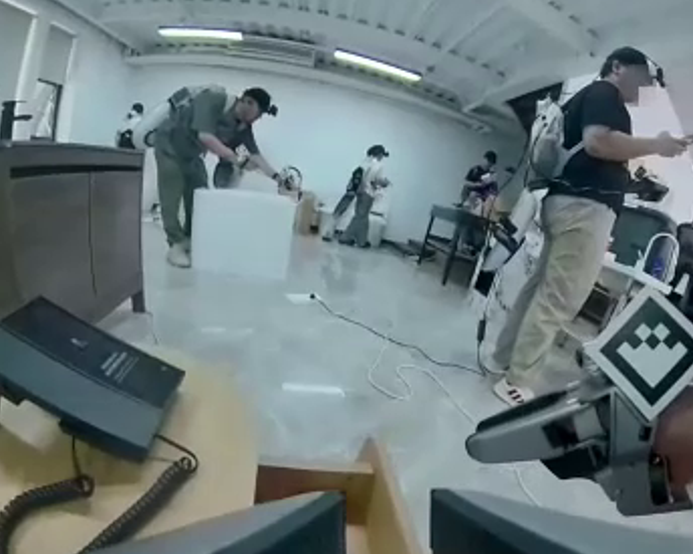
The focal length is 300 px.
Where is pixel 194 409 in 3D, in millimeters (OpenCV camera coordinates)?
(-166, 135, 290)

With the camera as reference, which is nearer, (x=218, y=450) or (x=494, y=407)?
(x=218, y=450)

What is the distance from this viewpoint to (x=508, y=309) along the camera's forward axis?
238.4 centimetres

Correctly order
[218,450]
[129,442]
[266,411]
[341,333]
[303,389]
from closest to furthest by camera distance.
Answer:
[129,442]
[218,450]
[266,411]
[303,389]
[341,333]

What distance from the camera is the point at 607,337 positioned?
0.496 ft

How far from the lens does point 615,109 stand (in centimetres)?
85.1

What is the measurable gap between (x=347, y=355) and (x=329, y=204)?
3.938 m

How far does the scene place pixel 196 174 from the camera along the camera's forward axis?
90.00 inches

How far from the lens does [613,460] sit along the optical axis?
0.129 metres

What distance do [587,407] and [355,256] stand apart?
3679 millimetres

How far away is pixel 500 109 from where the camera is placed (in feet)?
13.821

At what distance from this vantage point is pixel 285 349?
1324mm

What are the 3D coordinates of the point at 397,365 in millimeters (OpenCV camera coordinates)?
(240, 416, 1372)

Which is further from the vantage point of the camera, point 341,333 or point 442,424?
point 341,333

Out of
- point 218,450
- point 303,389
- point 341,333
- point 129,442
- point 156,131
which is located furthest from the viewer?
point 156,131

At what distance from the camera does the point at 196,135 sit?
82.47 inches

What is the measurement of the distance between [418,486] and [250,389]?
64.8cm

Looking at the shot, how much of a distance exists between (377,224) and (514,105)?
2.757m

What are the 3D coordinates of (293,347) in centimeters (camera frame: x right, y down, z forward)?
(-24.8, 31.6, 136.0)

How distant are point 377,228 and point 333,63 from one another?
265.8 cm

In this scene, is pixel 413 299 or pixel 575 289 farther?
pixel 413 299

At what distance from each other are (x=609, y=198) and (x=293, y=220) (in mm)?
1870

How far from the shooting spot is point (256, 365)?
1.162 metres
